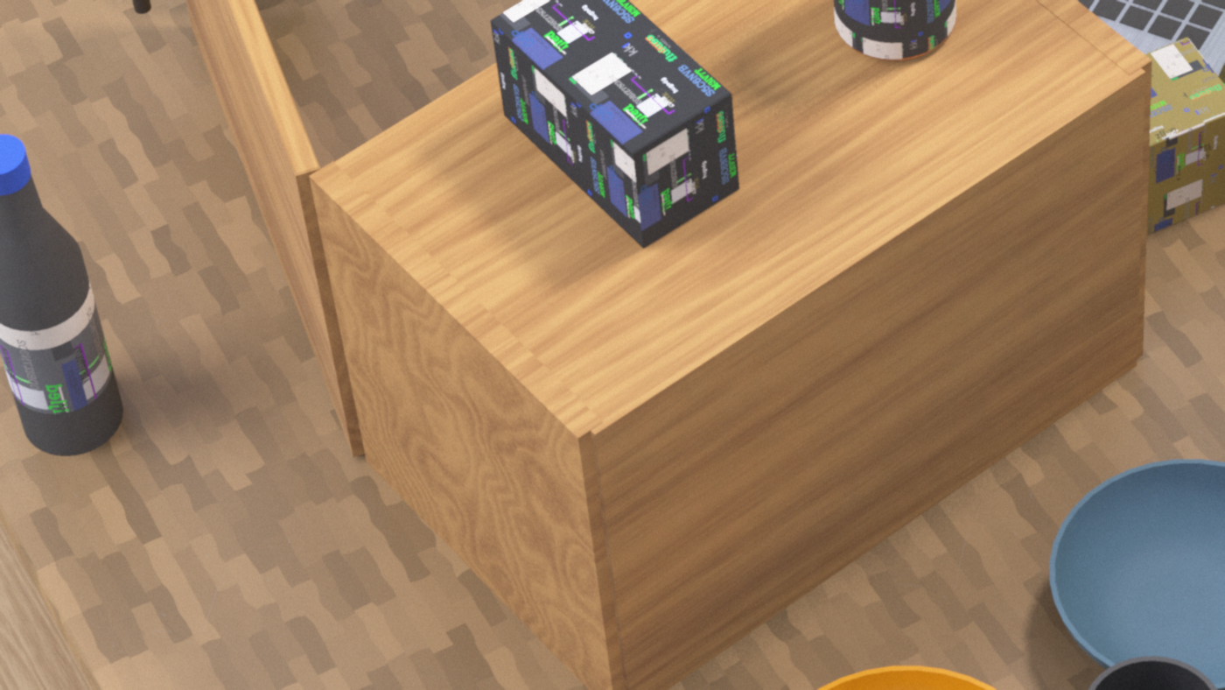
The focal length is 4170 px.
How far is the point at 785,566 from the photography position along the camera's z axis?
90.88 inches

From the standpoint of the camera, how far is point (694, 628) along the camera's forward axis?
2.286 meters

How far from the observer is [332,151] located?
2585mm

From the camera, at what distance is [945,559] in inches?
92.50

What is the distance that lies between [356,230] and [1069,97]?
387mm

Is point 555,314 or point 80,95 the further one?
point 80,95

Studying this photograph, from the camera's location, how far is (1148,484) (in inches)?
91.73

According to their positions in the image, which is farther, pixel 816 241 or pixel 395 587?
pixel 395 587

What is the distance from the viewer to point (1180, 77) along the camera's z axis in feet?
8.071

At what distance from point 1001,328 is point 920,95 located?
14.9cm

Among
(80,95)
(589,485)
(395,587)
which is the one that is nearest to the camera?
(589,485)

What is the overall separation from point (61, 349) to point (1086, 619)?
0.599 metres

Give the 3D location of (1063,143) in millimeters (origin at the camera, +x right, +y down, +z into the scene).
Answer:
(241, -108, 2226)

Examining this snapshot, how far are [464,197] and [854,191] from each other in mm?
207

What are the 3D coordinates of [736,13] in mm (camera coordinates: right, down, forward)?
(68, -182, 2287)

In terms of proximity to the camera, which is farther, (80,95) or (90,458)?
(80,95)

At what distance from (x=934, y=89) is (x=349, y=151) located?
18.95 inches

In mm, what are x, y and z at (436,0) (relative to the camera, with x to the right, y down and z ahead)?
(-112, -220, 2661)

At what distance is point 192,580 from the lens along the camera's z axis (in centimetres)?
238.2

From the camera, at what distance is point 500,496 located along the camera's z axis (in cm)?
225.8

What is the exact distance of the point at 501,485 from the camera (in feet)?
7.369

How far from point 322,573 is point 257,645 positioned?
0.194ft

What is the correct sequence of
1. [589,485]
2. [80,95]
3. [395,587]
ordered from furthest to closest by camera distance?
[80,95]
[395,587]
[589,485]
